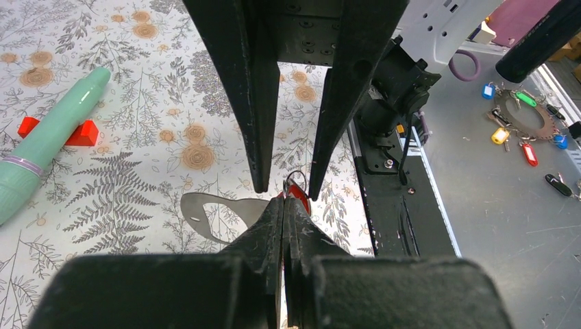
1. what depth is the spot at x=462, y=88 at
Approx. 24.5 inches
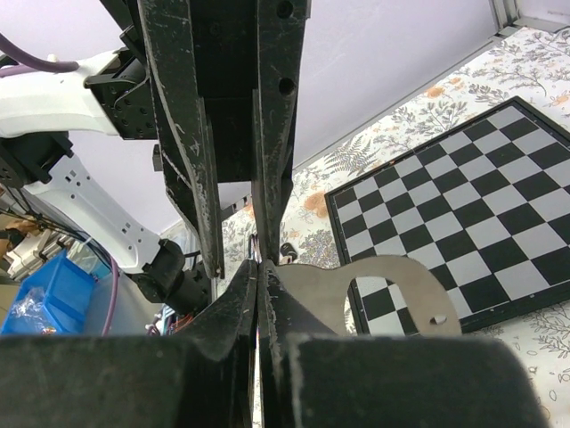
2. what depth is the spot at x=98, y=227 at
Approx. 20.3 inches
